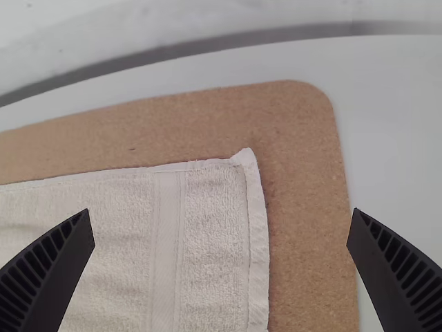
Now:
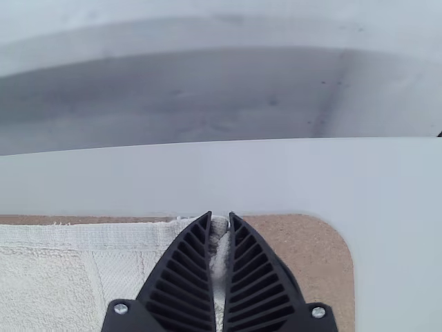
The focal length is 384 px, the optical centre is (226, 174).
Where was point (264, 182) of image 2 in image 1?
[262, 65]
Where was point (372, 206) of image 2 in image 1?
[345, 73]
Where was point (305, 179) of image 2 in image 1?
[292, 61]
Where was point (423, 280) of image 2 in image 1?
[398, 121]
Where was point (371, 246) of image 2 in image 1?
[346, 97]
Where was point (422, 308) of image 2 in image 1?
[402, 142]
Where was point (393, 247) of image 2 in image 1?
[366, 98]
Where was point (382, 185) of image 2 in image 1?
[352, 60]
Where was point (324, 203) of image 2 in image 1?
[307, 72]
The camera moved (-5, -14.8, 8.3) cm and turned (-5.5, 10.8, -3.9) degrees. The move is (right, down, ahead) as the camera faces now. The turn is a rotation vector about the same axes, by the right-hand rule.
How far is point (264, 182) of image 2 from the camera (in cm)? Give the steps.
Same point in image 1: (262, 65)
Lens distortion: too large to triangulate
Estimated depth ≈ 26.9 cm
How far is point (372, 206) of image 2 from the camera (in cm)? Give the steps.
Same point in image 1: (345, 73)
Lens distortion: too large to triangulate
Estimated depth ≈ 26.0 cm
